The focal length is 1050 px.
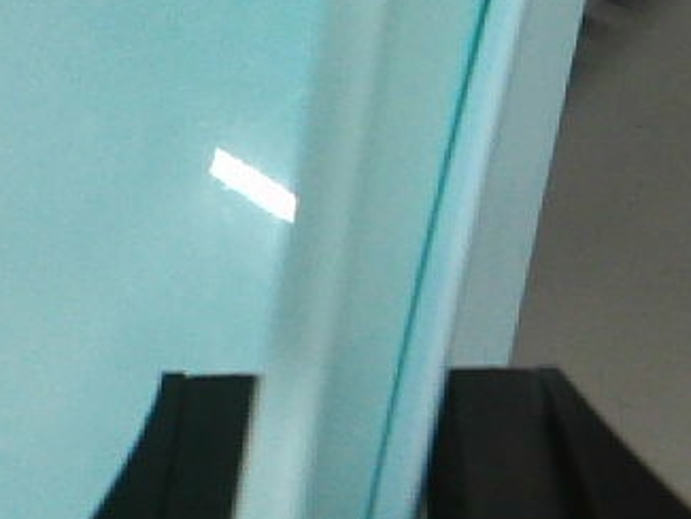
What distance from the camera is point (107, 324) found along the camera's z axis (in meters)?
0.22

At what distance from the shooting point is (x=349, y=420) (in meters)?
0.09

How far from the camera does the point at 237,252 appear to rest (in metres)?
0.21

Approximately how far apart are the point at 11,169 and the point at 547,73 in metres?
0.11

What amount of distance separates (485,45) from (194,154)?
108 millimetres

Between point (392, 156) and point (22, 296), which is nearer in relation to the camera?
point (392, 156)

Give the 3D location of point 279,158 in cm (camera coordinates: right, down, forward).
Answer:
(-1.3, -2.0, 21.0)

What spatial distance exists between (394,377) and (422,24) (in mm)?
35

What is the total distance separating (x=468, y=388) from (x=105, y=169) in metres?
0.13

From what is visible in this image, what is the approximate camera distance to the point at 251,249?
21.4 centimetres

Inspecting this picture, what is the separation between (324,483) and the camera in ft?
0.28

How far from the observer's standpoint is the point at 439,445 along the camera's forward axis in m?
0.10

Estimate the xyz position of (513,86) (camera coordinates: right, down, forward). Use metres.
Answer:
(0.020, -0.021, 0.124)

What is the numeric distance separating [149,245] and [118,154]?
20 millimetres

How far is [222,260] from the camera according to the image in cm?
21.5

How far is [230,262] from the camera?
0.705 feet

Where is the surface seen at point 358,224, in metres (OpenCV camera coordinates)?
(0.001, -0.003, 0.085)

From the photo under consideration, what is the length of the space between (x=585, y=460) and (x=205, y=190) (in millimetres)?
133

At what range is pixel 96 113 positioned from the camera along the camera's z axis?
0.701 ft
